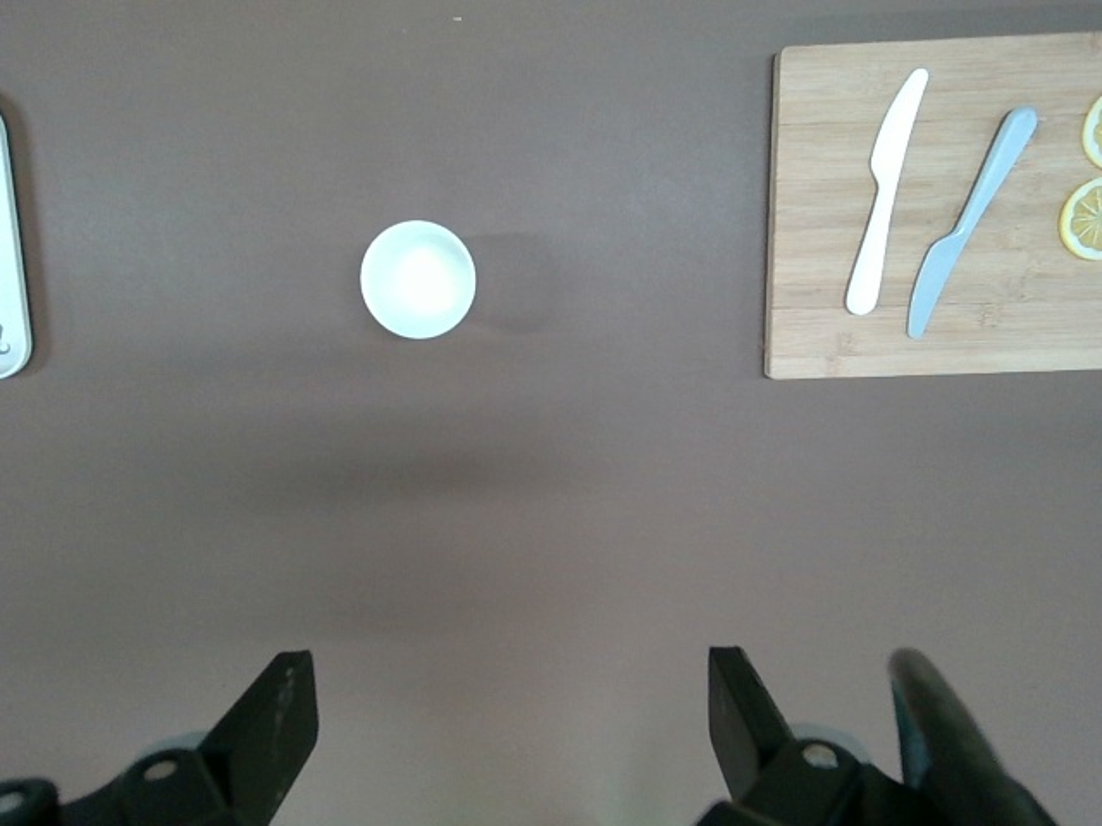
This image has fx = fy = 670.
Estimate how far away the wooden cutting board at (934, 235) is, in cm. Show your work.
Actual size: about 23.8 cm
Edges: (934, 42), (934, 372)
Apparent size = 372 - 42 = 330 px
Depth = focal length * actual size / apparent size = 670 * 23.8 / 330 = 48.3 cm
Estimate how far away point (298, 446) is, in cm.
54.6
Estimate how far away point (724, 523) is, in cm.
55.4
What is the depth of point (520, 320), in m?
0.522
